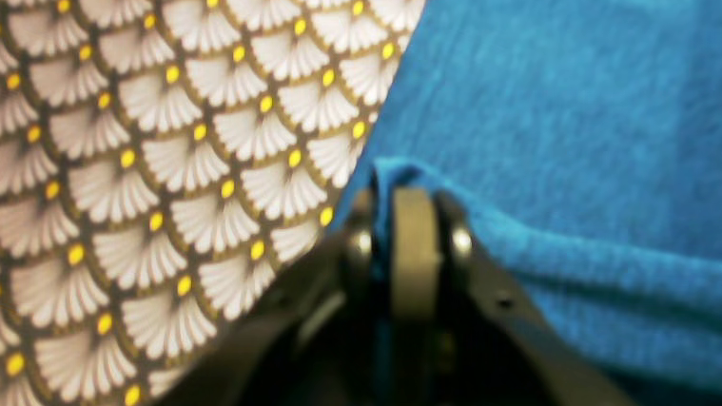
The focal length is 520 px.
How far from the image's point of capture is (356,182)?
0.200 m

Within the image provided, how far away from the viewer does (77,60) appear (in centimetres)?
22.2

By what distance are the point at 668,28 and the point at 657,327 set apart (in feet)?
0.499

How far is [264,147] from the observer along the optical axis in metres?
0.208

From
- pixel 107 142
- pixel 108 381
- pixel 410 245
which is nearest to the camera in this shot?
pixel 410 245

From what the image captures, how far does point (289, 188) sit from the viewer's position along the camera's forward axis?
20.1 centimetres

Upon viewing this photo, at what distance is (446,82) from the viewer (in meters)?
0.220

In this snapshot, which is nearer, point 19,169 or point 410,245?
point 410,245

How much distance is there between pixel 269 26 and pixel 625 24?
158 millimetres

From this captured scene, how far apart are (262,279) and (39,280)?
0.249 feet

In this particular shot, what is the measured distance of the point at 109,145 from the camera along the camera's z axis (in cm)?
20.7

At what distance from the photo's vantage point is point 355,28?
232 millimetres

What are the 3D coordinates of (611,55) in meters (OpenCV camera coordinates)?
(0.110, -0.064, 0.227)

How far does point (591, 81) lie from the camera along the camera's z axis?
0.221 meters

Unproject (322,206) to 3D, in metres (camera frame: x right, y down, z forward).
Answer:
(-0.014, 0.002, 0.199)

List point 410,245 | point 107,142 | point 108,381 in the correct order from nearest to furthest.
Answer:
point 410,245, point 108,381, point 107,142

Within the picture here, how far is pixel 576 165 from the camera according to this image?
205 millimetres

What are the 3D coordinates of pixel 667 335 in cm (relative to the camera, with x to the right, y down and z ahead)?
(9.4, 4.0, 14.8)

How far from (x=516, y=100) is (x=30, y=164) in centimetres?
19.0

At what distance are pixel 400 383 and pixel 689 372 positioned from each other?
10.3cm

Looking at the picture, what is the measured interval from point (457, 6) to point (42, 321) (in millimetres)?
205

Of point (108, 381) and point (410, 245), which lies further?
point (108, 381)

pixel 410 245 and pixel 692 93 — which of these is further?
pixel 692 93
